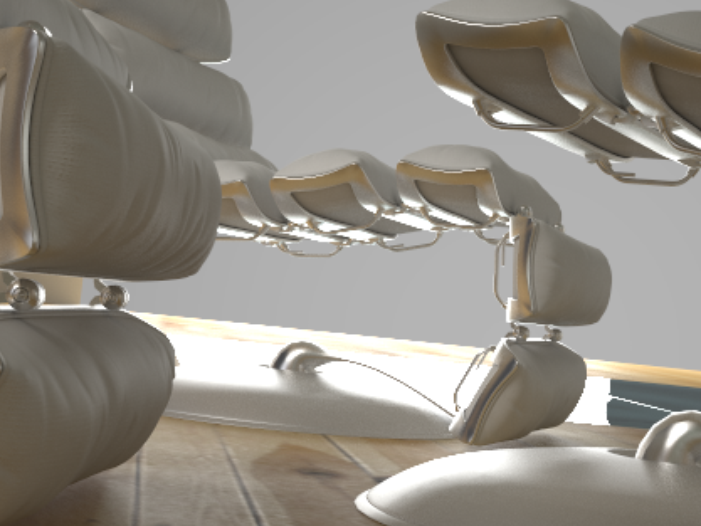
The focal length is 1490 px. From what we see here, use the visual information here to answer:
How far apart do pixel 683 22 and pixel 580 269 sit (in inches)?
35.0

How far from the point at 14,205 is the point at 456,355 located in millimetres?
5257

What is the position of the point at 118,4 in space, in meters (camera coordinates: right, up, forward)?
(-0.32, 0.36, 2.15)

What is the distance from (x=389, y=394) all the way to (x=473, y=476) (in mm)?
880

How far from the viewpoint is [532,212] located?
6.42 feet

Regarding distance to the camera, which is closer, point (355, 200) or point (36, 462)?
point (36, 462)

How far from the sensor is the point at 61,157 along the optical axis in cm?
82

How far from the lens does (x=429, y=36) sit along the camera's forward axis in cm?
113

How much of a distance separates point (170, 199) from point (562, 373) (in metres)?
1.16

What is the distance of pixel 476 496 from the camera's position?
1164 mm

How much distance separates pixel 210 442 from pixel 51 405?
82cm

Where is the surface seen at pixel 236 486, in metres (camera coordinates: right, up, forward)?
(-0.10, -0.20, 1.33)

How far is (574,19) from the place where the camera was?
1094 millimetres

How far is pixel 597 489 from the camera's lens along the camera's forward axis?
1.15 meters

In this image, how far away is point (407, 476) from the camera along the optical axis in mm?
1284

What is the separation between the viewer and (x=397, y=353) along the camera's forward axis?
5.44 meters

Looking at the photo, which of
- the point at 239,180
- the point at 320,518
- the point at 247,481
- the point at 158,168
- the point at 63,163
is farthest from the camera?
the point at 239,180

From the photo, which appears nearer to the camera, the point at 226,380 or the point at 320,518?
the point at 320,518

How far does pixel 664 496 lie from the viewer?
113 centimetres

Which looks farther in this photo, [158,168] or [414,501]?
[414,501]

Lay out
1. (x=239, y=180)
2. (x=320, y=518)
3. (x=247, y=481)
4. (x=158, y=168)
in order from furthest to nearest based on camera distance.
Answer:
(x=239, y=180) → (x=247, y=481) → (x=320, y=518) → (x=158, y=168)

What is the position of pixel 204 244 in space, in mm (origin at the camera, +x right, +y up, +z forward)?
(-116, 15, 1218)
